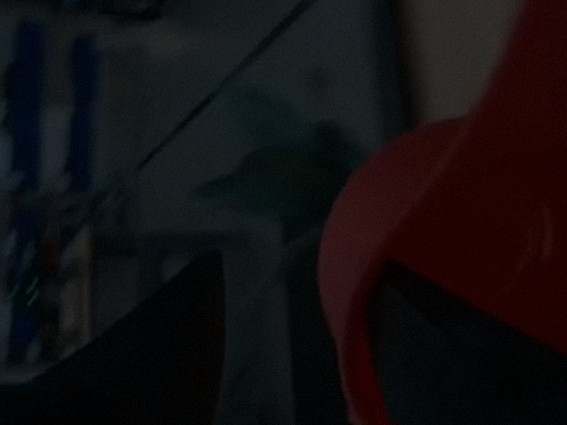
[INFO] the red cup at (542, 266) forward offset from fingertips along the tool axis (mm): 28
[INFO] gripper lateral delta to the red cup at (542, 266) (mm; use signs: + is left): -63
